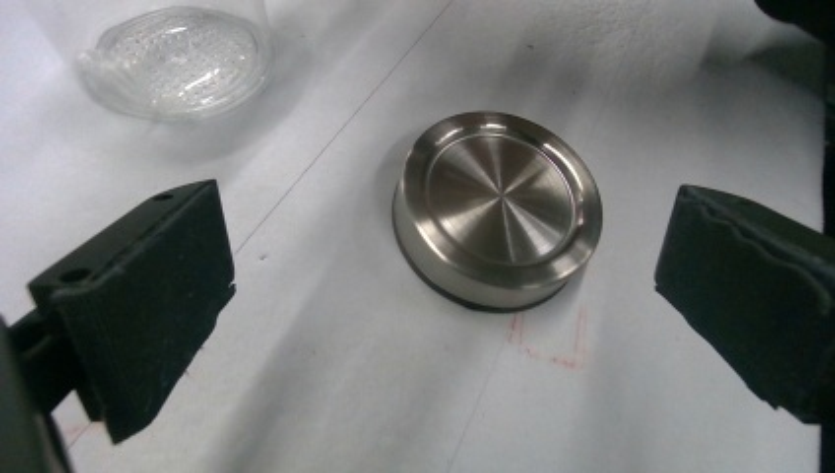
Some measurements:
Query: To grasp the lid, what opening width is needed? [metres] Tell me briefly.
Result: My estimate is 0.070 m.
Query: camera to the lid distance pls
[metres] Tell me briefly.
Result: I'd say 0.145 m.
